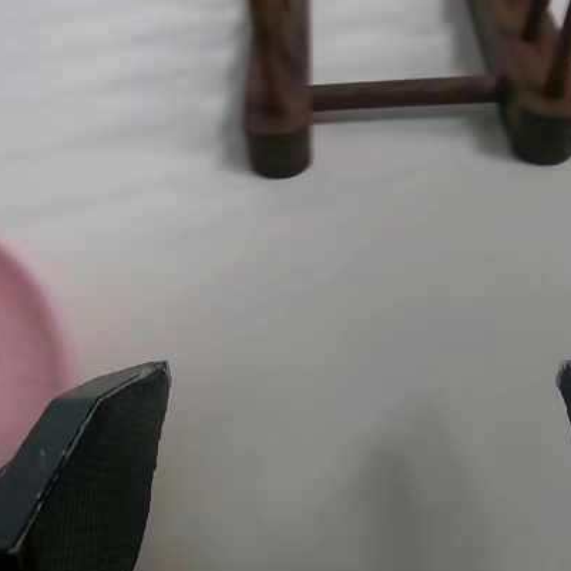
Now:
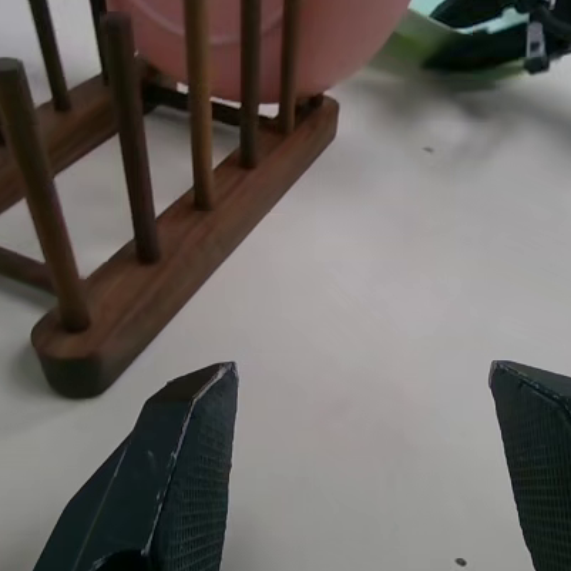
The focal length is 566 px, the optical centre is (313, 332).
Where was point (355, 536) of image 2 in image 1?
out of view
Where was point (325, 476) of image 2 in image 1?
out of view
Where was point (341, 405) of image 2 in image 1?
out of view
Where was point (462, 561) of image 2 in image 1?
out of view
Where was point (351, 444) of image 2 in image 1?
out of view
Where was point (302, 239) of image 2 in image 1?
out of view
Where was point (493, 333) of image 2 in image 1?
out of view
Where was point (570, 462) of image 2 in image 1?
on the gripper
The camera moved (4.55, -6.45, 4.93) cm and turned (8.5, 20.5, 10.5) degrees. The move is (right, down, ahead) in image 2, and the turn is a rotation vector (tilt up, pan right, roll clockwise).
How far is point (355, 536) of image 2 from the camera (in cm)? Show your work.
In image 1: out of view, so can't triangulate
Depth ≈ 15.3 cm
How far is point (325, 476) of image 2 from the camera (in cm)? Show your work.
In image 1: out of view, so can't triangulate
Depth ≈ 16.5 cm
